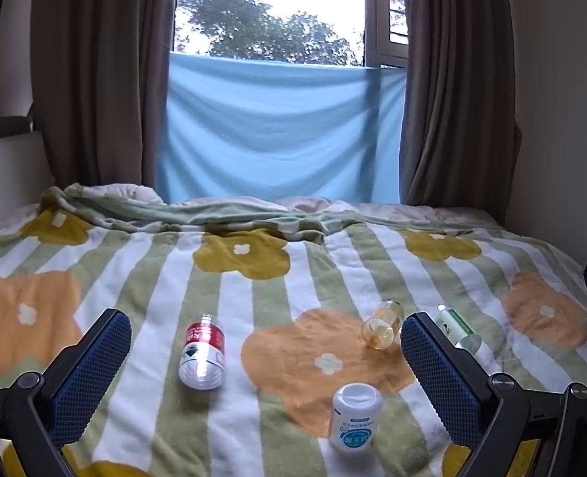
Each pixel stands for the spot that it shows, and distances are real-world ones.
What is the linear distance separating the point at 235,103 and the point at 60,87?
29.35 inches

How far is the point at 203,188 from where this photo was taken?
135.4cm

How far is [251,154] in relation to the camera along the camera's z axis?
133.2cm

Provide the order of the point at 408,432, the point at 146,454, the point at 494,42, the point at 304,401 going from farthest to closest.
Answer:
the point at 494,42, the point at 304,401, the point at 408,432, the point at 146,454

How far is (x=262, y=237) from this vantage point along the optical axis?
0.87 meters

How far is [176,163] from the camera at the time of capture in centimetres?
129.9

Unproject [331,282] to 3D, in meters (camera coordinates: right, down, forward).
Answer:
(0.087, 0.101, 0.734)

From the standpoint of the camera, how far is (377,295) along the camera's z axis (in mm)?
690

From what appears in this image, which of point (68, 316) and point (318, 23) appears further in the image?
point (318, 23)

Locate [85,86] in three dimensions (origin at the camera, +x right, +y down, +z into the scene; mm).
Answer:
(-780, -572, 930)

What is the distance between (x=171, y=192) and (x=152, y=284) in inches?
31.49

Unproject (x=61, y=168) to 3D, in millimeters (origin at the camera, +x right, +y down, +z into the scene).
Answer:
(-925, -271, 1022)

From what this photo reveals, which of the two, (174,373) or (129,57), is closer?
(174,373)

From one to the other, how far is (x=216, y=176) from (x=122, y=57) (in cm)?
64.4

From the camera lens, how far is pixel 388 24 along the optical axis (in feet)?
3.94

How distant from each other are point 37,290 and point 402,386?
0.68m

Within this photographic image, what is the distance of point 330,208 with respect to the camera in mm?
1101

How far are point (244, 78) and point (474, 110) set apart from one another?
1.03m

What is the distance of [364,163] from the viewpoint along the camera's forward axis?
1.43 meters

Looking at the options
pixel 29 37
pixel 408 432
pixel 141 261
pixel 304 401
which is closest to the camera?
pixel 408 432

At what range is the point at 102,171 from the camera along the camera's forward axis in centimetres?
104.7

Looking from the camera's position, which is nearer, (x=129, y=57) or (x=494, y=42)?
(x=129, y=57)

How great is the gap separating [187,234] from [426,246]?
66.7 centimetres
